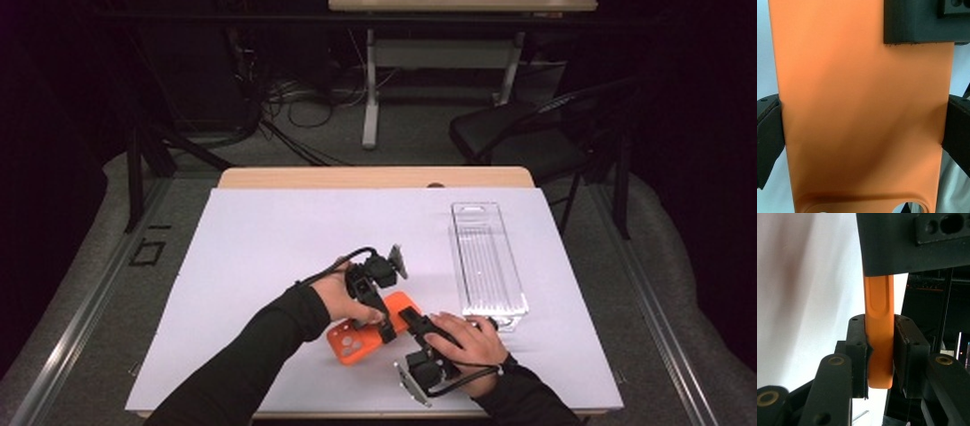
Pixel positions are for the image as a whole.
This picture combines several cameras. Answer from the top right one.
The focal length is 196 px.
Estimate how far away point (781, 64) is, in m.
0.077
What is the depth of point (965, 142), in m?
0.074
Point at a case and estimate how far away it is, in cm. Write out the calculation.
Location: (861, 96)
Opposite edges: (782, 105), (946, 105)
Size in the image = 946 − 782 = 164 px
Physical size ≈ 6.9 cm
Depth = focal length × physical size / size in the image = 196 × 6.9 / 164 = 8.2 cm
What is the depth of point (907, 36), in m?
0.070
